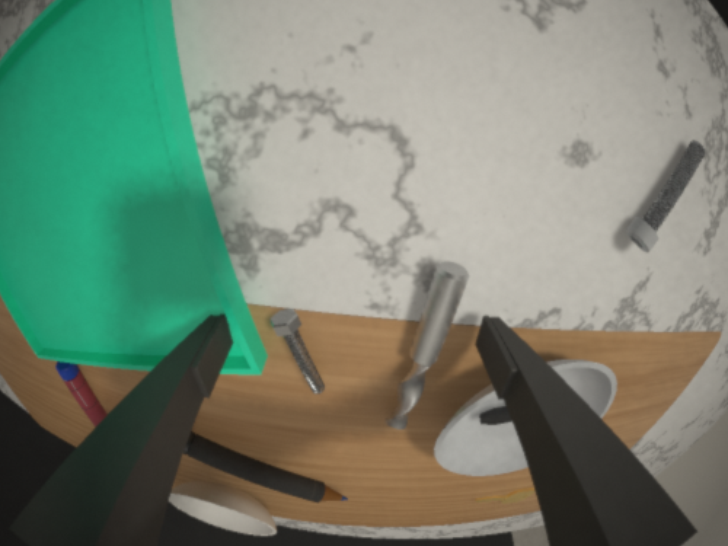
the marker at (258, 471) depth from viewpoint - 16.0 centimetres
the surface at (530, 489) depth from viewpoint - 20.2 centimetres
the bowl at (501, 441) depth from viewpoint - 14.6 centimetres
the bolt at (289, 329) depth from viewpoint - 10.1 centimetres
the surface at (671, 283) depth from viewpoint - 10.1 centimetres
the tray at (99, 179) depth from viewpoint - 8.0 centimetres
